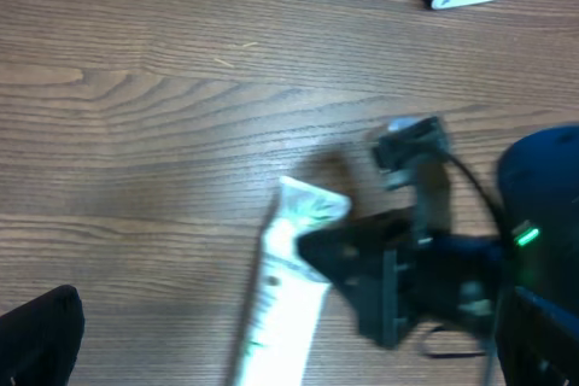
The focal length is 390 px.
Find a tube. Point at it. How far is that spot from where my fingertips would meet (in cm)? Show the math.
Where the fingertips would meet: pixel (280, 309), depth ≈ 9.5 cm
Tube: pixel (291, 287), depth ≈ 32.1 cm
Ahead = object depth - fingertip depth = 32.1 - 9.5 = 22.6 cm
Right of the fingertips ≈ 0.6 cm
Down from the fingertips ≈ 6.2 cm
Total distance = √(ahead² + right² + down²) = √(22.6² + 0.6² + 6.2²) = 23.4 cm
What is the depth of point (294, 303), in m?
0.321
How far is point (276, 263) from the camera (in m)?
0.324
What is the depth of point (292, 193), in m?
0.344
